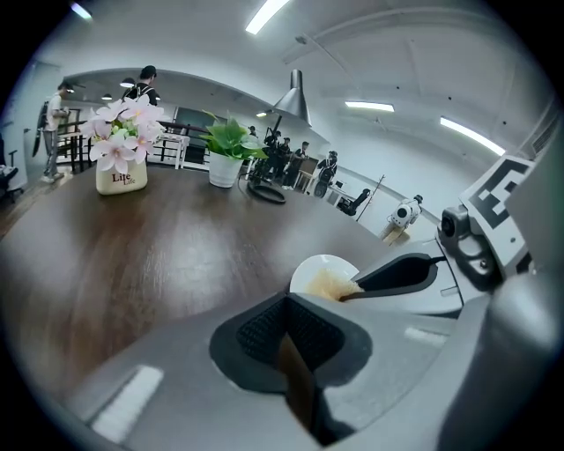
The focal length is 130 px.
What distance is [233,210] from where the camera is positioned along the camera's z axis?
28.4 centimetres

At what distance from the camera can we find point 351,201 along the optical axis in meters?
3.424

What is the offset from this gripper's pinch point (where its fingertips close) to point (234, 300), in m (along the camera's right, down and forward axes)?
(-0.058, 0.022, 0.012)

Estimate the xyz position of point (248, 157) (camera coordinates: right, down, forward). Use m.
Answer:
(-0.106, -0.208, 0.361)

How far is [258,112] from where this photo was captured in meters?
3.284

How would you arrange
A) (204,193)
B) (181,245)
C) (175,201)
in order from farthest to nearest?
(204,193) → (175,201) → (181,245)

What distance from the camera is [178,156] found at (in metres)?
2.029

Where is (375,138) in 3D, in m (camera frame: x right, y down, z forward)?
(2.710, -2.618, 3.027)

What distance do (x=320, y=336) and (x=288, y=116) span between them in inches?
20.14

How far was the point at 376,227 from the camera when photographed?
326.5cm

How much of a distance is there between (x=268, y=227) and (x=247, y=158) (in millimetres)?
236

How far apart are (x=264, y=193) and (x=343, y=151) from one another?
457.9 cm

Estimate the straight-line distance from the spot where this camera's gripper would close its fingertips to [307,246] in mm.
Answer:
167

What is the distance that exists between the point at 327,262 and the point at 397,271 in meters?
0.123

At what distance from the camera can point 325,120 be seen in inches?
136.54

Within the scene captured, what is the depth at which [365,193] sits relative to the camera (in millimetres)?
3023

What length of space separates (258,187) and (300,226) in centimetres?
25.1

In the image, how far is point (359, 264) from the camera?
0.949 ft

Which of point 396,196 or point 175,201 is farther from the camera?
point 396,196

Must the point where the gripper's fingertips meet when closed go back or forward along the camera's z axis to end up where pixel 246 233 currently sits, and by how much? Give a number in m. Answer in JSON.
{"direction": "forward", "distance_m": 0.121}

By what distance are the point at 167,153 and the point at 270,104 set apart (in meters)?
2.754

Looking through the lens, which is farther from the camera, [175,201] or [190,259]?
[175,201]

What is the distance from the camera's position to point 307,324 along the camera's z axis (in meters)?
0.074

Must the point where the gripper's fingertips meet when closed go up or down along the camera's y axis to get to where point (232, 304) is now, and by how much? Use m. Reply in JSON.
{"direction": "down", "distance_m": 0.024}

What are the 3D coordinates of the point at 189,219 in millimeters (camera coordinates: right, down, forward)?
(-161, -13, 198)

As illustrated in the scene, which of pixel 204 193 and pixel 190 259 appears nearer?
pixel 190 259

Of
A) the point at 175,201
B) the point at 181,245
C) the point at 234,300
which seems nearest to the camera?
the point at 234,300
